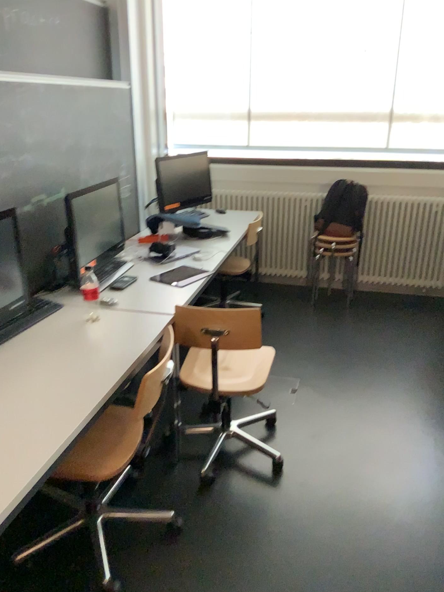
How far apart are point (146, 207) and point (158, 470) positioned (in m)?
1.88

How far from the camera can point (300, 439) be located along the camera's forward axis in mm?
2473

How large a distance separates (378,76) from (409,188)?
94 centimetres

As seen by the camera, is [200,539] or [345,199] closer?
[200,539]

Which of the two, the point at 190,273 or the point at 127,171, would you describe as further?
the point at 127,171

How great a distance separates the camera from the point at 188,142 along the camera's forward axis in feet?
14.6

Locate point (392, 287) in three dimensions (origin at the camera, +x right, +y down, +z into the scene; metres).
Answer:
(1.48, -0.07, 4.37)

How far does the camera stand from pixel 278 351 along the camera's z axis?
3380 millimetres

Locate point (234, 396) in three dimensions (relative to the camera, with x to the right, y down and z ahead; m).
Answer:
(0.05, 0.45, 2.25)

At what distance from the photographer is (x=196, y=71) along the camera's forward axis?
4401 mm

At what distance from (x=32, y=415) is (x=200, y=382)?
942mm

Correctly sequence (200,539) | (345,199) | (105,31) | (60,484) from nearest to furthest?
(200,539), (60,484), (105,31), (345,199)

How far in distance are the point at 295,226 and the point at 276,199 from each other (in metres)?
0.28

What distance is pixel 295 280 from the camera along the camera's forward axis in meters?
4.48

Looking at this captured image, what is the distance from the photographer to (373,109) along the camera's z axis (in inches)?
163

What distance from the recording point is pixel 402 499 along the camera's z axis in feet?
6.90

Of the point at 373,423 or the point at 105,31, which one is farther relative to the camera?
the point at 105,31

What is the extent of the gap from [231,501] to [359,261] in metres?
2.79

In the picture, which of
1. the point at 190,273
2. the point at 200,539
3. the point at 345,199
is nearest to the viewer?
the point at 200,539

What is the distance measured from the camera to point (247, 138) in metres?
4.45

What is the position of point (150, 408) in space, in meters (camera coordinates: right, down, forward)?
(-0.34, 0.55, 2.45)

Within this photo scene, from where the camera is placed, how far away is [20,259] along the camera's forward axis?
6.33 ft

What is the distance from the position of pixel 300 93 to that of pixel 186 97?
100cm
